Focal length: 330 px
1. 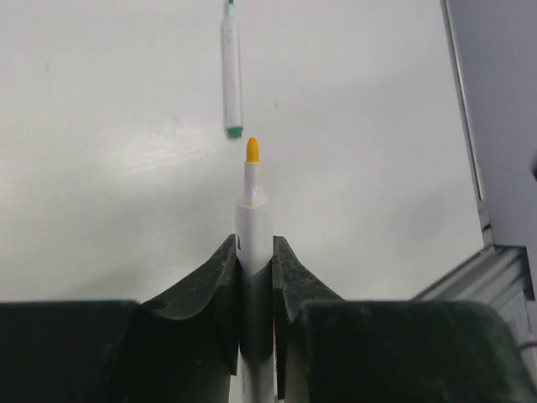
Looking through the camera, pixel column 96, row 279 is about twenty-two centimetres away.
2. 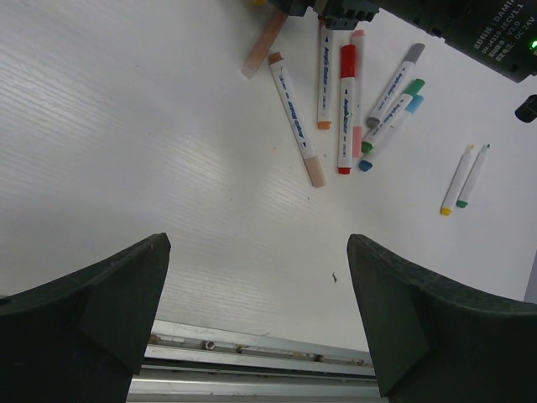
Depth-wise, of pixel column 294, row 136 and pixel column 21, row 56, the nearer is pixel column 21, row 56.
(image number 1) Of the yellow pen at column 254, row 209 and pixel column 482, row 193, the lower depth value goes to the yellow pen at column 254, row 209.
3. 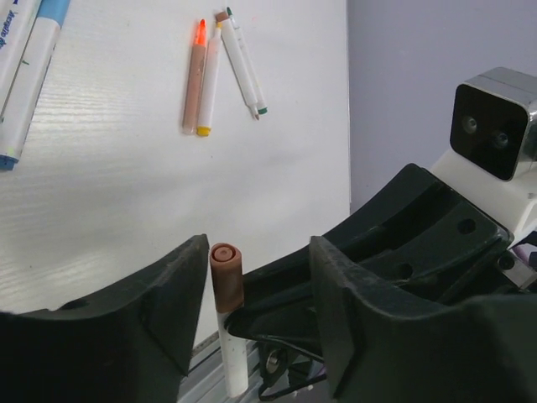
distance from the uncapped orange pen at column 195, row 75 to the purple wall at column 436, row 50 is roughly forty-eight centimetres
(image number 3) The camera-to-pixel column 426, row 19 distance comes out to fifty-seven centimetres.
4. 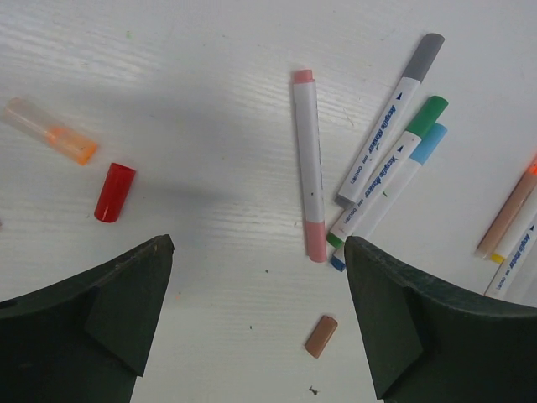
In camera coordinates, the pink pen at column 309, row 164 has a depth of twenty centimetres.
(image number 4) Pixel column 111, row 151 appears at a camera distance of seventeen centimetres.
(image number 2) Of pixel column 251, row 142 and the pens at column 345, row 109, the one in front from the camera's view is pixel column 251, row 142.
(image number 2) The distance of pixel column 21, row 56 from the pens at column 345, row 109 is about twenty-five centimetres.
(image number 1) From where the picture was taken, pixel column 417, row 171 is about forty centimetres away.
